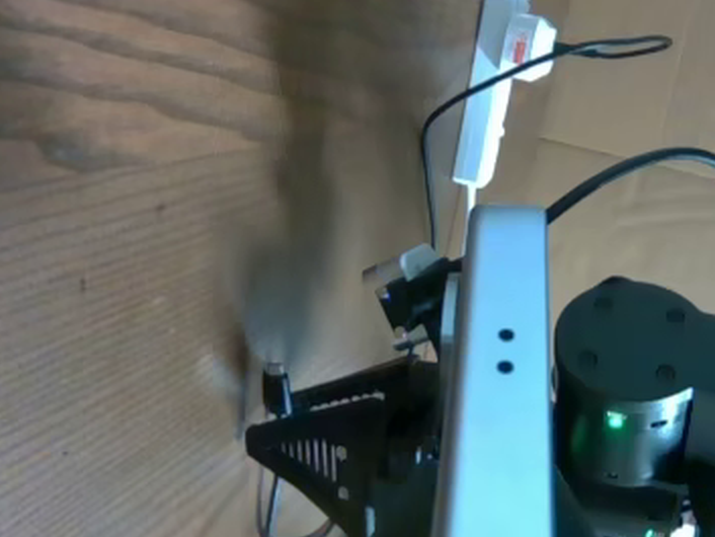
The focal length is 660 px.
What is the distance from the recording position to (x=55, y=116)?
19.8 cm

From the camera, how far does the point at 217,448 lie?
331 millimetres

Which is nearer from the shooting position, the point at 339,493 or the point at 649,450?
the point at 649,450

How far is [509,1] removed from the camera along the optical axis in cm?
51.0

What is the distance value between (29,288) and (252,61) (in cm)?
11.9

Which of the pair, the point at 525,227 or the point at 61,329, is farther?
the point at 61,329

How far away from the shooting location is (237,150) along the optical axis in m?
0.28

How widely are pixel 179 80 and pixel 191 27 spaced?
0.71 inches

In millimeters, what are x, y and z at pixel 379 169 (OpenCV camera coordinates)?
(16, -63, 420)

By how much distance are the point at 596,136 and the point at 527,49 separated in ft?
1.56

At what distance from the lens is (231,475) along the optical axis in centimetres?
35.2

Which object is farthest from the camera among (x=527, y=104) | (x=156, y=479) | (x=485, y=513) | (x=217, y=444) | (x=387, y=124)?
(x=527, y=104)

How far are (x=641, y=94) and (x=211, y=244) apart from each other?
2.596ft

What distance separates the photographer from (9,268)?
0.650 ft

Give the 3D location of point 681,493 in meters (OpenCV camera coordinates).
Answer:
(0.120, 0.084, 0.227)

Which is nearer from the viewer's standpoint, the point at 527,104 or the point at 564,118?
the point at 527,104

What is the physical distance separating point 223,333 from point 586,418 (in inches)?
6.52

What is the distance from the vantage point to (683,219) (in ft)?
2.92

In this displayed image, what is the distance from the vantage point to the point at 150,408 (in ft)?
0.90

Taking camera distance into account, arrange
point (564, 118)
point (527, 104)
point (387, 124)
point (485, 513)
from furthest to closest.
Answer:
point (564, 118), point (527, 104), point (387, 124), point (485, 513)

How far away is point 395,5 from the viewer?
376mm

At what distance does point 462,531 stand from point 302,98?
26.7 centimetres

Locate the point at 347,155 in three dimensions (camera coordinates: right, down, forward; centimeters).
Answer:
(-0.4, -6.3, 37.1)
